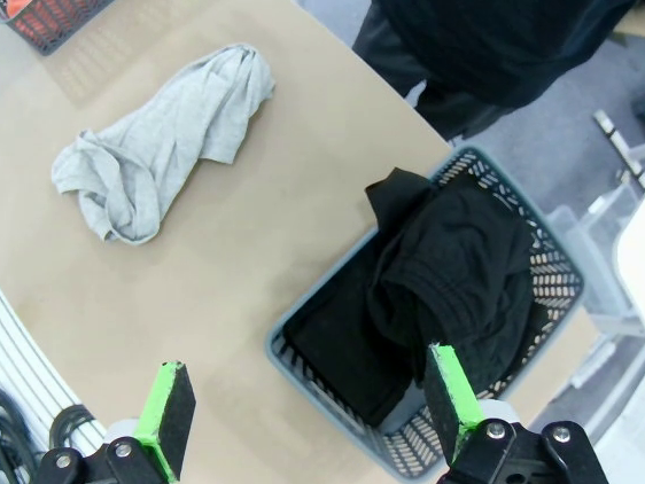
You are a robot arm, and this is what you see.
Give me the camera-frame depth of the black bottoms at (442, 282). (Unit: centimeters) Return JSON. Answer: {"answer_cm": 35.1}
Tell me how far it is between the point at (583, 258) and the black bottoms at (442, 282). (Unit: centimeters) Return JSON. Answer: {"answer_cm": 134.1}
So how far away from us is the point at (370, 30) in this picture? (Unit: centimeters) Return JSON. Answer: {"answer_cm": 74.2}
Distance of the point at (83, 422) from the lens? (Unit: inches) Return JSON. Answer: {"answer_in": 23.0}
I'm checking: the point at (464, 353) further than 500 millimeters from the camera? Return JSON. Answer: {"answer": false}
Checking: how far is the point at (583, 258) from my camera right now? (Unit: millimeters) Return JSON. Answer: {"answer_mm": 1363}
